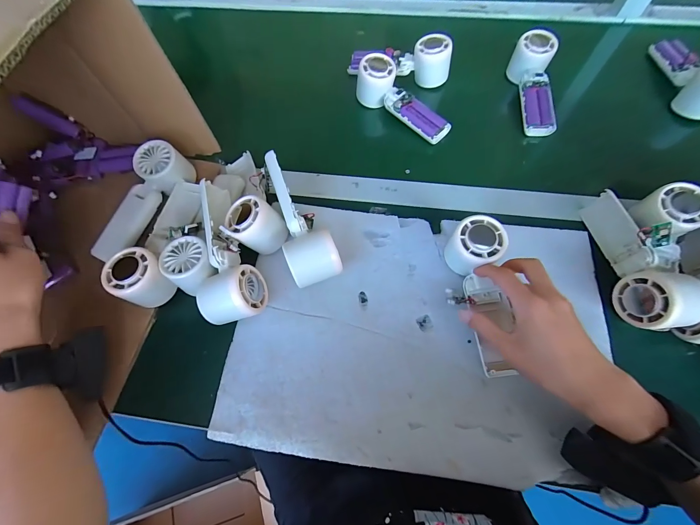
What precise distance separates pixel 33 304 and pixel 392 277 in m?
0.352

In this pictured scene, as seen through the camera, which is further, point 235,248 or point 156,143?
point 156,143

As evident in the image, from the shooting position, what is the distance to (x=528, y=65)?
476 mm

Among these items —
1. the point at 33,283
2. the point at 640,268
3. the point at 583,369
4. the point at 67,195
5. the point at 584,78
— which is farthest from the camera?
the point at 584,78

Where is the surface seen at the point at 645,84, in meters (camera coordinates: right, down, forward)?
(0.515, -0.310, 0.540)

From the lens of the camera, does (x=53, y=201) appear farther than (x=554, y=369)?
Yes

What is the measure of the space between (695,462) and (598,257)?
0.700 feet

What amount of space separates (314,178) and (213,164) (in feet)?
0.483

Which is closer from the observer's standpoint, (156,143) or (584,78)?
(156,143)

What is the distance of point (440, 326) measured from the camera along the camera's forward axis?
0.351 metres

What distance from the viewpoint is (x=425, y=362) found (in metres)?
0.334

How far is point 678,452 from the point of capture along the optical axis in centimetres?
22.7

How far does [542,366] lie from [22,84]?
676 millimetres

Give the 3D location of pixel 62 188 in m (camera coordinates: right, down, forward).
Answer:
(-0.391, -0.100, 0.421)

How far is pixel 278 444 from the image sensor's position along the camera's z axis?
31.2 centimetres

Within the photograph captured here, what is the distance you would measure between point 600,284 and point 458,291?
161 mm

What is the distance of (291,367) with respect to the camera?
33.6cm

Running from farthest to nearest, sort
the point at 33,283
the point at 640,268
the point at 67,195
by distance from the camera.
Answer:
the point at 67,195
the point at 640,268
the point at 33,283

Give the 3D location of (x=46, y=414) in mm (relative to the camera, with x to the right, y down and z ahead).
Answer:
(-249, 125, 255)

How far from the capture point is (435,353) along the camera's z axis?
13.32 inches

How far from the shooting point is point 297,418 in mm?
316

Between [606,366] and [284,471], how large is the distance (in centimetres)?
45.4

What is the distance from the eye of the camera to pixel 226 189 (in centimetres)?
39.3
